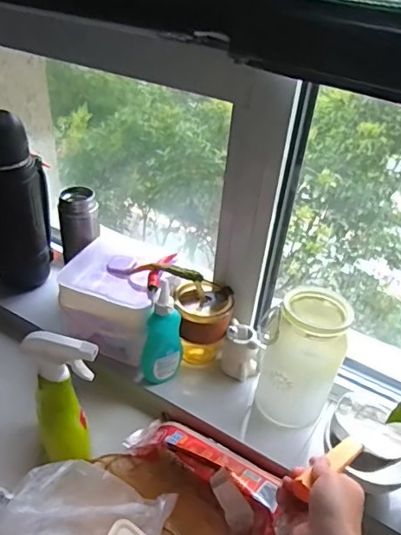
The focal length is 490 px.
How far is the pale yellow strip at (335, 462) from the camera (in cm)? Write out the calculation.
Opposite edges: (293, 495), (357, 440)
Physical span: about 8.8 cm
Span in pixels = sqrt((357 - 293)^2 + (495 - 440)^2) = 84 px
Depth = focal length * physical span / span in pixels = 490 * 8.8 / 84 = 51.3 cm
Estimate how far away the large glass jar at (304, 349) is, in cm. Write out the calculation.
Opposite edges: (315, 287), (285, 428)
Physical span: about 19.1 cm
Span in pixels = sqrt((315 - 285)^2 + (428 - 287)^2) = 144 px
Depth = focal length * physical span / span in pixels = 490 * 19.1 / 144 = 65.0 cm
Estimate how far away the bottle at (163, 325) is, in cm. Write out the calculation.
Opposite edges: (168, 277), (150, 385)
Physical span: about 15.4 cm
Span in pixels = sqrt((168 - 150)^2 + (385 - 277)^2) = 109 px
Depth = focal length * physical span / span in pixels = 490 * 15.4 / 109 = 69.2 cm
